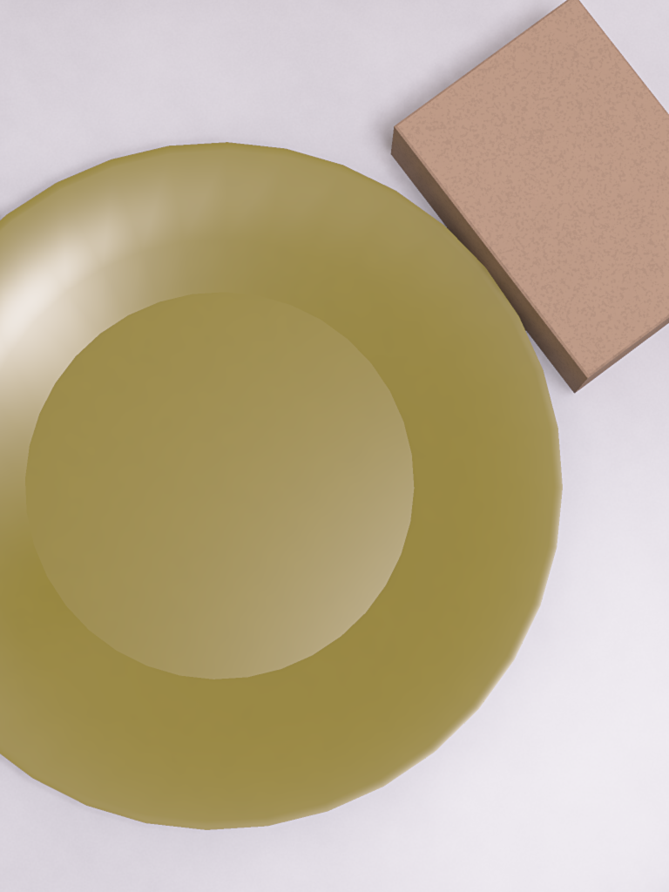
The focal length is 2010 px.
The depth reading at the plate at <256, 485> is 0.711 metres.
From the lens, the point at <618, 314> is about 0.683 metres away.
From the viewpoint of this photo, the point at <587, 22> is 0.694 metres away.
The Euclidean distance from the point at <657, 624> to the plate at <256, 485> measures 0.149 metres.
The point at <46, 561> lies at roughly 0.708 metres from the camera.
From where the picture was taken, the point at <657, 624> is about 0.710 metres away.
